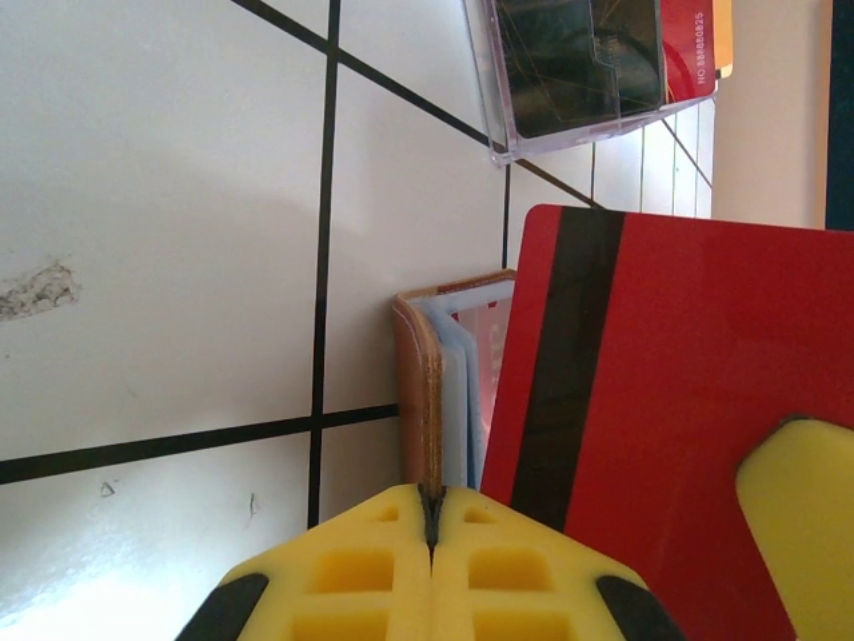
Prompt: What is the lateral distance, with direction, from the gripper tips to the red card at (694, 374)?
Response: 41 millimetres right.

